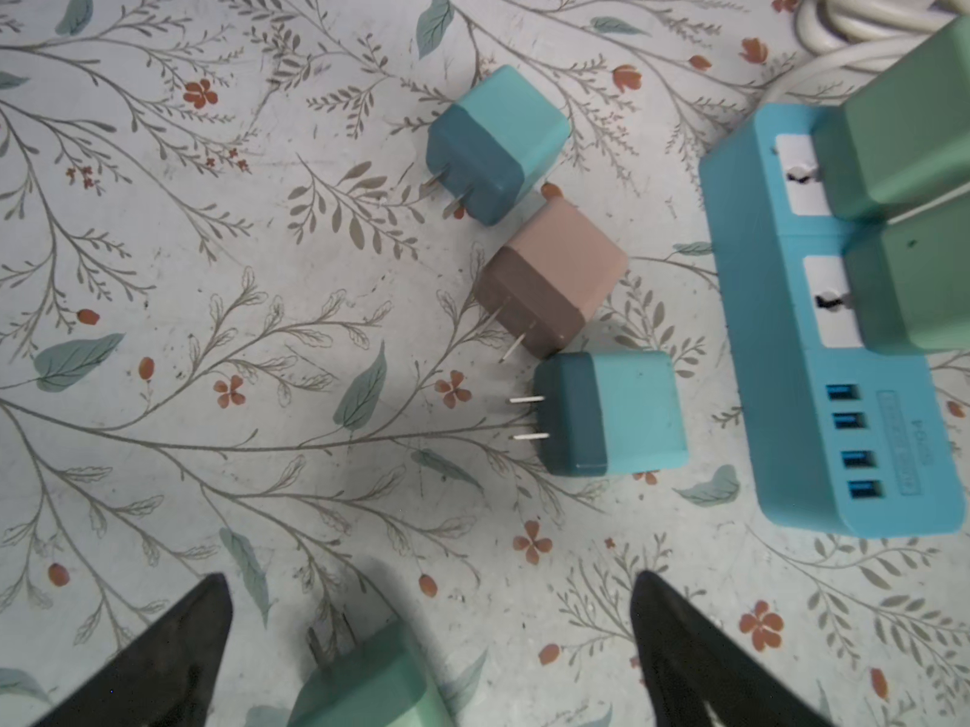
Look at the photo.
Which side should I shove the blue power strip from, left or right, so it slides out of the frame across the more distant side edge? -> right
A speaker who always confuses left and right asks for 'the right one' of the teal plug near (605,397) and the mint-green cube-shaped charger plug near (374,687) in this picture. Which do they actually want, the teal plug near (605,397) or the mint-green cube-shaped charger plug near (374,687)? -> the mint-green cube-shaped charger plug
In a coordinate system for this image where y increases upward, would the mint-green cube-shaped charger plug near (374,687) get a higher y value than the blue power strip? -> no
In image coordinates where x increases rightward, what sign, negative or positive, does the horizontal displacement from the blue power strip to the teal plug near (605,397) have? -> negative
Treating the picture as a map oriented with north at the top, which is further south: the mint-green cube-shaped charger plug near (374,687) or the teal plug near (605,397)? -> the mint-green cube-shaped charger plug
